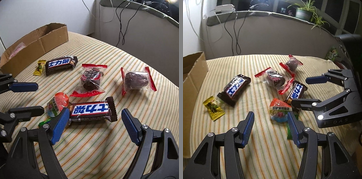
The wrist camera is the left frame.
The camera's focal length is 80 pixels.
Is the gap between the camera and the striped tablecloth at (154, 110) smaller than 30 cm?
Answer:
Yes
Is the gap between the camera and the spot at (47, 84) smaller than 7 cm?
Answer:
No
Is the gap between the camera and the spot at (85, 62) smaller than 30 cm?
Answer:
Yes
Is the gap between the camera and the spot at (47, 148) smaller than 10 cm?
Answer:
Yes
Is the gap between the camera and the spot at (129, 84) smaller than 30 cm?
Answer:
Yes
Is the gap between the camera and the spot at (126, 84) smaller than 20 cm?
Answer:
Yes
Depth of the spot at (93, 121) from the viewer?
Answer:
Depth: 13.0 cm.
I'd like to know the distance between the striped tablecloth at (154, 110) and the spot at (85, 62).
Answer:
I'd say 19.0 cm.
